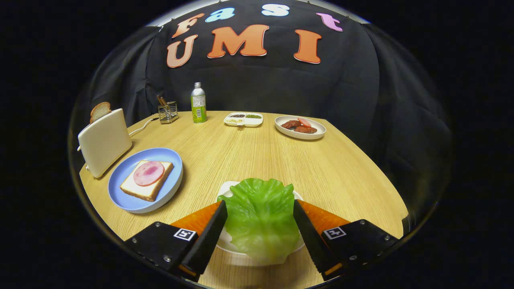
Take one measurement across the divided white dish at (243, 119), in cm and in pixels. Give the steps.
Real span ≈ 17.3 cm
Opposite edges: (224, 118), (263, 120)
Span in the image = sqrt((263 - 224)^2 + (120 - 118)^2) = 39 px
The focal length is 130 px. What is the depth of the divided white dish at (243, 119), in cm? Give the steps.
Distance from the camera = focal length * real span / span in the image = 130 * 17.3 / 39 = 57.7 cm
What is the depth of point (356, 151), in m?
0.37
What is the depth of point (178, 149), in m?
0.34
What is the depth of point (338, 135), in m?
0.50
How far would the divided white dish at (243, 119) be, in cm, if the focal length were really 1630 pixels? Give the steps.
Distance from the camera = focal length * real span / span in the image = 1630 * 17.3 / 39 = 723.1 cm
